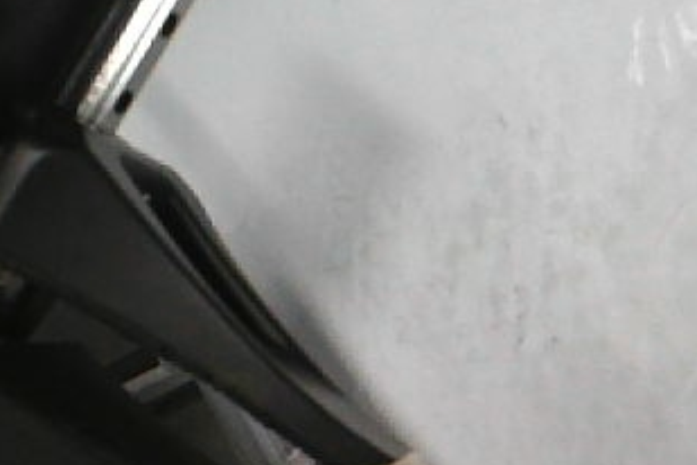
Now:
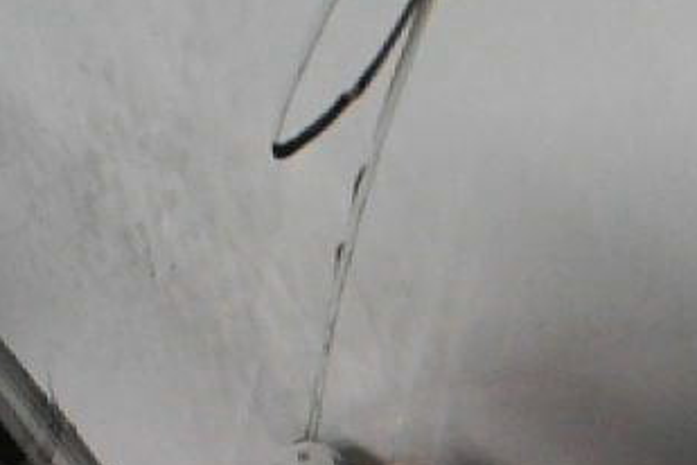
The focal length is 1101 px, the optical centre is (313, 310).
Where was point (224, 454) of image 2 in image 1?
out of view
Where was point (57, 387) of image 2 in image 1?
hidden
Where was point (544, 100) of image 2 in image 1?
out of view
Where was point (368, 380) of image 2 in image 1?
out of view
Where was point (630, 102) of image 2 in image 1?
out of view
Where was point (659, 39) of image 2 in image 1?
out of view
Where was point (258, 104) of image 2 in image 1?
out of view
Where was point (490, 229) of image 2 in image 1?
out of view
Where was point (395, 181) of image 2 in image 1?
out of view
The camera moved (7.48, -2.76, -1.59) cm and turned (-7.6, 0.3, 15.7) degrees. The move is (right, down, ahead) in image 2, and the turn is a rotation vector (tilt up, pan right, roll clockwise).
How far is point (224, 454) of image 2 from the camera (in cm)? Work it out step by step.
Same point in image 1: out of view, so can't triangulate
Estimated depth ≈ 24.3 cm
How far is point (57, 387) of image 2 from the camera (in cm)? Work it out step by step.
Same point in image 1: hidden, so can't triangulate
Estimated depth ≈ 30.0 cm
